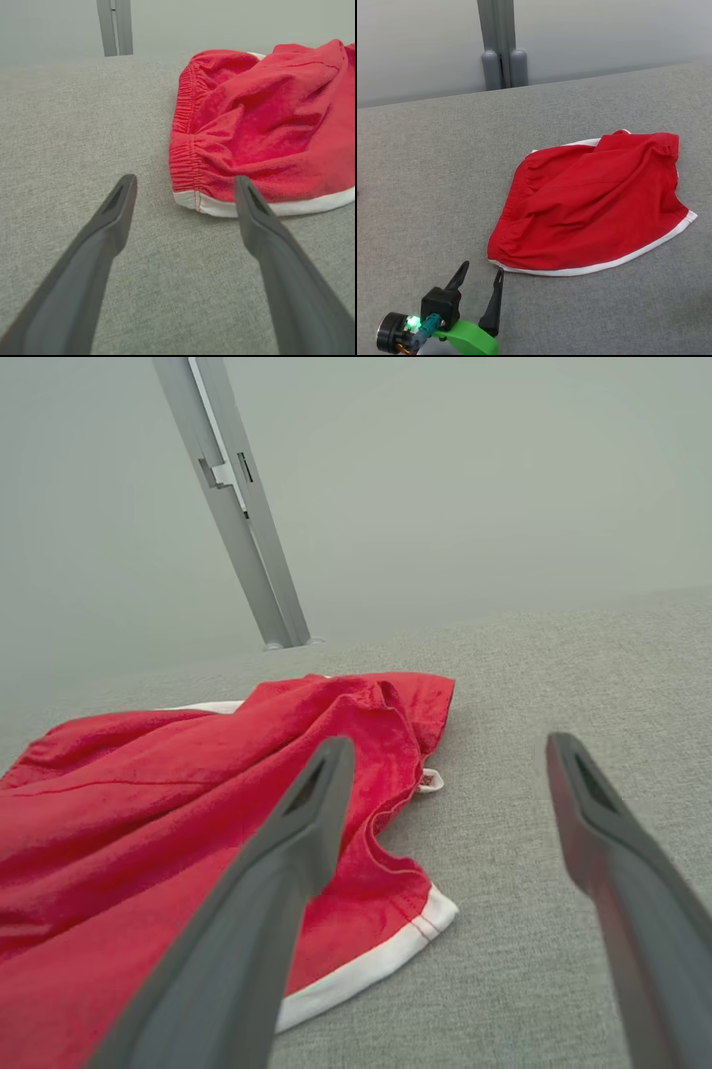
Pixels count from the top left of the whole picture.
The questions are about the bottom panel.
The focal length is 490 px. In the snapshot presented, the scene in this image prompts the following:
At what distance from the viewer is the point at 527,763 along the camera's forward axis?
25.7cm

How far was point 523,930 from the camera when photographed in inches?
7.37

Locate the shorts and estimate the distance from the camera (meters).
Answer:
(96,853), 0.224 meters

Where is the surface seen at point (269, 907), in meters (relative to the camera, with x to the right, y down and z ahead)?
(-0.012, 0.027, 0.071)

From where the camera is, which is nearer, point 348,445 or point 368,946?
point 368,946

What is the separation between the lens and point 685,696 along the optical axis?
27.6cm

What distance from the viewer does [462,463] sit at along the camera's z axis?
61.3 cm

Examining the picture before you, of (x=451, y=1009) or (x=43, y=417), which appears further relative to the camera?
(x=43, y=417)

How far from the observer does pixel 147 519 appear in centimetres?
70.6

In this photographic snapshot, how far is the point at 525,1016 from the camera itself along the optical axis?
0.541 feet

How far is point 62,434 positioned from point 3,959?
0.67 m

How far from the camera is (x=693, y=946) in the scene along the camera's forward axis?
0.06 metres

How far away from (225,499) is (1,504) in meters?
0.30

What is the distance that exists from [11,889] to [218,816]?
83mm

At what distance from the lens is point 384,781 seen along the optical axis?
0.773 feet

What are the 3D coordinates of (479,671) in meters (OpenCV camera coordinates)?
(0.089, -0.029, 0.345)

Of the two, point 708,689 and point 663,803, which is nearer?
point 663,803

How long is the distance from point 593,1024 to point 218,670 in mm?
381
